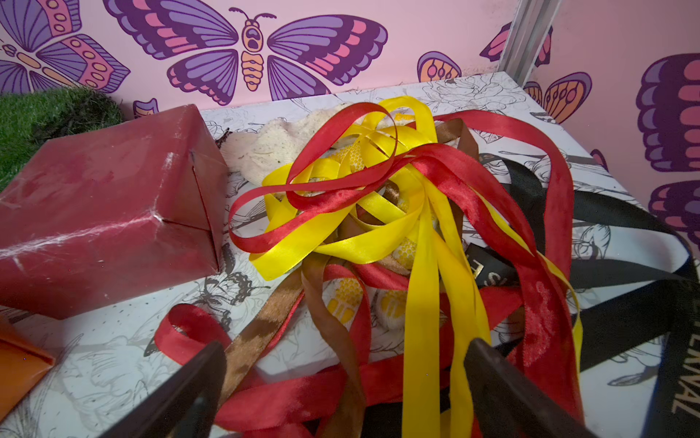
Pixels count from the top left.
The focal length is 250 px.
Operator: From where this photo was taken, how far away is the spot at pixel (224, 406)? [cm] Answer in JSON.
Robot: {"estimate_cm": 14.2}
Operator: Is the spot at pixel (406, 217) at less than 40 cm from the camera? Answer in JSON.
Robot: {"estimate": true}
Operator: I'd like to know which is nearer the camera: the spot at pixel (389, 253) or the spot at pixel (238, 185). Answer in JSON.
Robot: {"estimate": "spot at pixel (389, 253)"}
